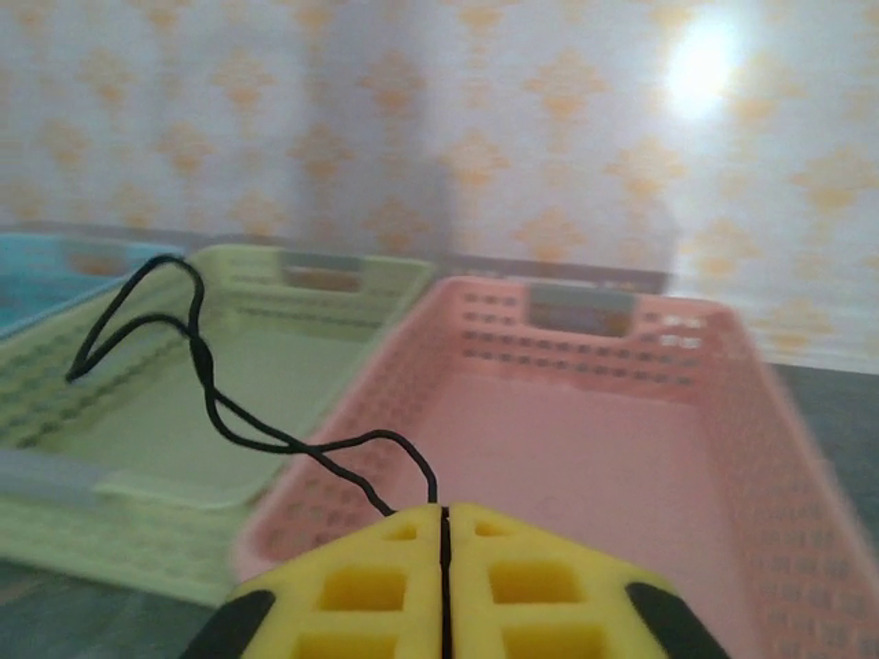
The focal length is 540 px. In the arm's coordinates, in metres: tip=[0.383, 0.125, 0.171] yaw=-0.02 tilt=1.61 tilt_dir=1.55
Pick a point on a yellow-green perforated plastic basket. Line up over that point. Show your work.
Yellow-green perforated plastic basket: at (319, 267)
Spot straight below the gripper: below the picture
Error right in the picture ~ -0.107 m
Error up in the picture ~ 0.374 m
Picture right, in the arm's axes = (cos(yaw), sin(yaw)) = (cos(-0.02), sin(-0.02)) = (1.000, -0.020)
Picture up, in the arm's axes = (-sin(yaw), cos(yaw)) = (0.020, 1.000)
Move = error right * picture right + error up * picture up = -0.107 * (1.000, -0.020) + 0.374 * (0.020, 1.000) = (-0.100, 0.376) m
Goal = tip + move = (0.383, 0.125) + (-0.100, 0.376) = (0.283, 0.501) m
Distance to move = sqrt((-0.100)**2 + 0.376**2) = 0.389 m
Lined up to begin with (within 0.02 m)? 0.389 >= 0.02, so no
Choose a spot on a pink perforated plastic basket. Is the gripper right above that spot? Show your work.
Pink perforated plastic basket: at (687, 324)
Spot straight below the gripper: below the picture
Error right in the picture ~ 0.173 m
Error up in the picture ~ 0.278 m
Picture right, in the arm's axes = (cos(yaw), sin(yaw)) = (cos(-0.02), sin(-0.02)) = (1.000, -0.020)
Picture up, in the arm's axes = (-sin(yaw), cos(yaw)) = (0.020, 1.000)
Move = error right * picture right + error up * picture up = 0.173 * (1.000, -0.020) + 0.278 * (0.020, 1.000) = (0.179, 0.275) m
Goal = tip + move = (0.383, 0.125) + (0.179, 0.275) = (0.562, 0.400) m
Distance to move = sqrt(0.179**2 + 0.275**2) = 0.328 m
Lined up (within 0.02 m)? 0.328 >= 0.02, so no
